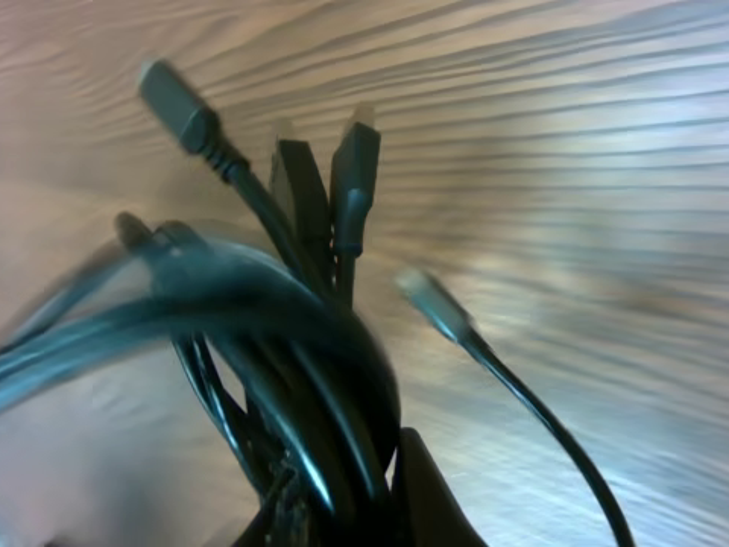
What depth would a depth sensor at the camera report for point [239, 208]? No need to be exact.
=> 31 cm from the camera.
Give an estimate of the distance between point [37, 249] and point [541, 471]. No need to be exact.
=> Around 47 cm.
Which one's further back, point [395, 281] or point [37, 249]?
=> Point [37, 249] is further away.
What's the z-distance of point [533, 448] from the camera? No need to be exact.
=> It's 23 cm away.
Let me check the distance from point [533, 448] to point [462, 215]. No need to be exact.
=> It's about 11 cm.
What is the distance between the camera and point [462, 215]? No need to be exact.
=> Point [462, 215] sits about 23 cm away.
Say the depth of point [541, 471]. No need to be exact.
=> Close to 23 cm.
